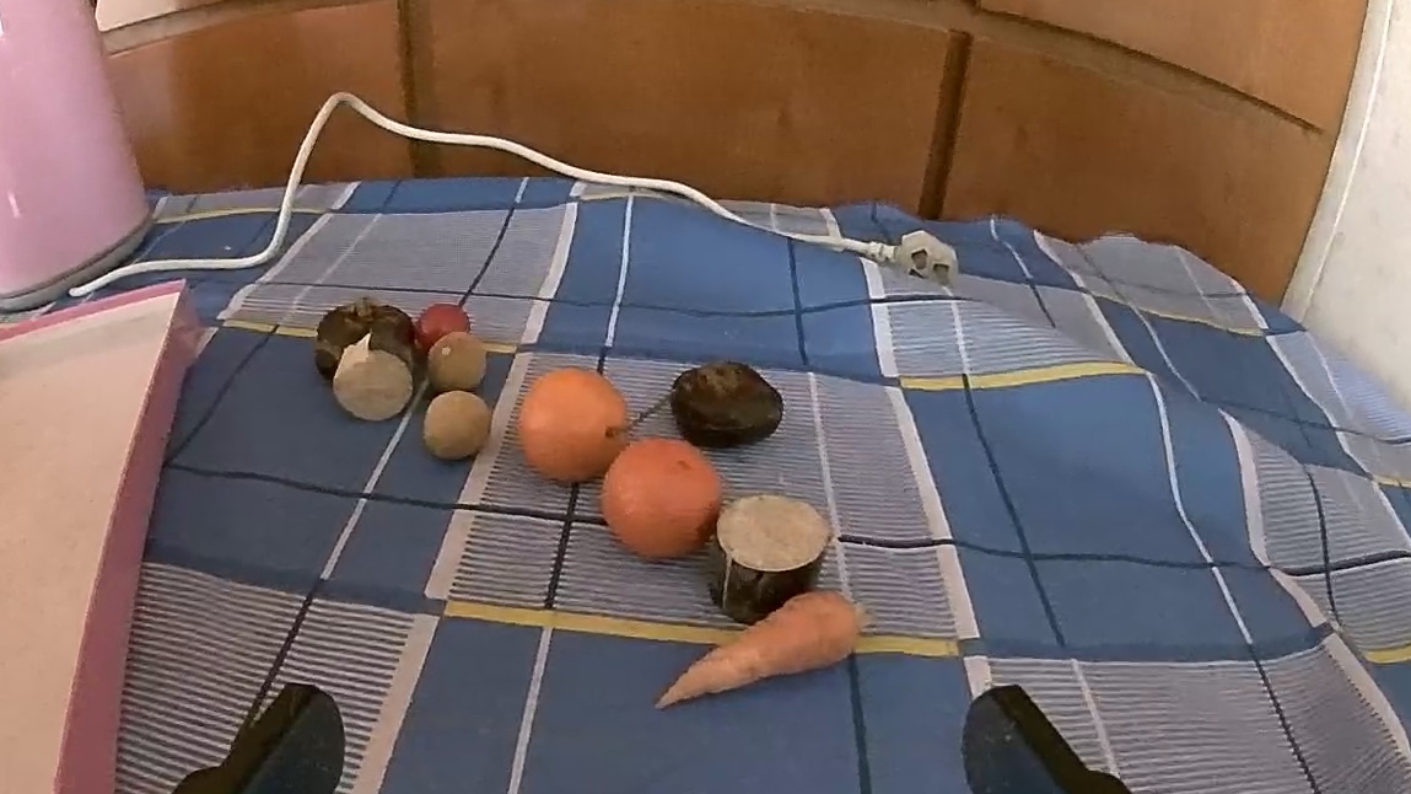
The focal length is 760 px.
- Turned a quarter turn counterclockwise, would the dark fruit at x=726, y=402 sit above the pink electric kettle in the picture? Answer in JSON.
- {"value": "yes"}
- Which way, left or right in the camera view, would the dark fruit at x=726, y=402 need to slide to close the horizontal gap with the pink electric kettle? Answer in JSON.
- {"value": "left"}
